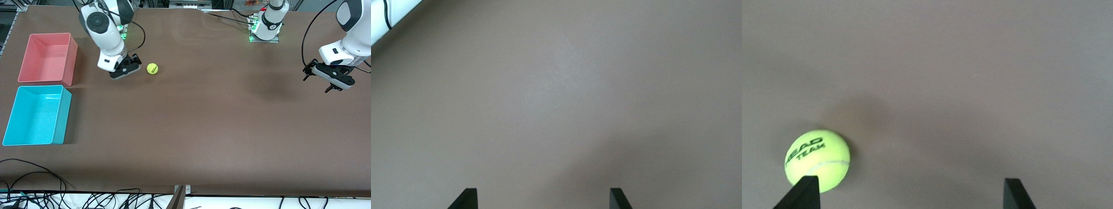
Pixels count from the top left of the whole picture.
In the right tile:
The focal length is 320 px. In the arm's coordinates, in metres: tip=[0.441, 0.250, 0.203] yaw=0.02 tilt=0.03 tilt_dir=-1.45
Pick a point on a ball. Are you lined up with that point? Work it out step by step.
Ball: pixel (816, 160)
Spot straight below the gripper: (923, 96)
Offset right in the image ≈ -0.107 m
Offset up in the image ≈ -0.050 m
Image right, in the arm's axes = (cos(yaw), sin(yaw)) = (cos(0.02), sin(0.02)) = (1.000, 0.020)
Image up, in the arm's axes = (-sin(yaw), cos(yaw)) = (-0.020, 1.000)
Move = offset right × image right + offset up × image up = -0.107 × (1.000, 0.020) + (-0.050) × (-0.020, 1.000) = (-0.106, -0.052) m
Target = tip + move = (0.441, 0.250) + (-0.106, -0.052) = (0.335, 0.198) m
Distance to move = √((-0.106)² + (-0.052)²) = 0.118 m
Lined up (within 0.02 m)? 0.118 ≥ 0.02, so no
